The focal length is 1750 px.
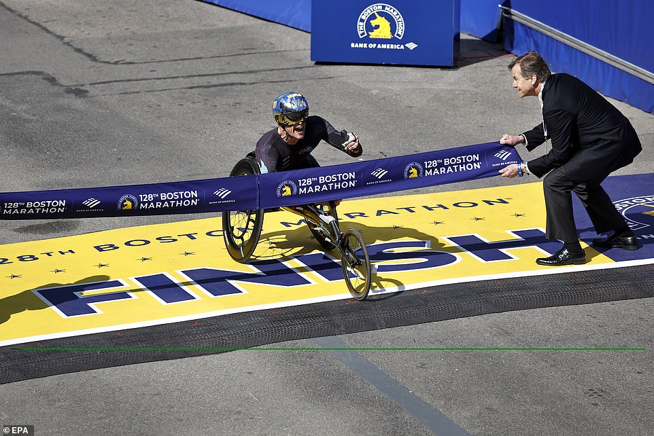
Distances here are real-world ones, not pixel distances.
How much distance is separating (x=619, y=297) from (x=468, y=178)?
171cm

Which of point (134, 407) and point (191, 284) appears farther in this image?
point (191, 284)

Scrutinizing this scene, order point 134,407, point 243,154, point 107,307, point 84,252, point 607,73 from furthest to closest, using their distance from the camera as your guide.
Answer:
point 607,73 > point 243,154 > point 84,252 > point 107,307 > point 134,407

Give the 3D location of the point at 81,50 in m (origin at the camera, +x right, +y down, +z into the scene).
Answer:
(-4.77, -3.25, 33.87)

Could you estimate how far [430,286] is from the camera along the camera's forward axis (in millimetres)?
15047

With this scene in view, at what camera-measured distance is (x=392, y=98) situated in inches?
1105

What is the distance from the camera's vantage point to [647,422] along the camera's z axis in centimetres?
1098

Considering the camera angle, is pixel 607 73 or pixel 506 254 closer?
pixel 506 254

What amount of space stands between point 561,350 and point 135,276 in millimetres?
4319

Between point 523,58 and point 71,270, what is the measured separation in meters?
4.48

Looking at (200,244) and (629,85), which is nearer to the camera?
(200,244)

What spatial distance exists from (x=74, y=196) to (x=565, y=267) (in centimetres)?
479

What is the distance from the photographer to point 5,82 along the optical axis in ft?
98.1

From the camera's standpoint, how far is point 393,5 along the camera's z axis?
3072 centimetres

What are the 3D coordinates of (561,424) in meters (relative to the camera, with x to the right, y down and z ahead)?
(1.48, 1.30, 11.01)

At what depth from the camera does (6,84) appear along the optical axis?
97.3 feet

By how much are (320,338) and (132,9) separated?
27.8 metres

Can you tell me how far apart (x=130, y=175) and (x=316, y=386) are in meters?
9.88

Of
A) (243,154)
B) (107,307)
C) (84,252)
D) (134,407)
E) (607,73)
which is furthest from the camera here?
(607,73)

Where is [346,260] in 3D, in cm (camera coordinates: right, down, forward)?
(16, 35, 1444)

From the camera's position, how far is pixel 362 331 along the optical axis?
44.9 ft

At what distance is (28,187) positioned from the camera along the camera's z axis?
67.5ft

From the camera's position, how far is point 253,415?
11.2 m
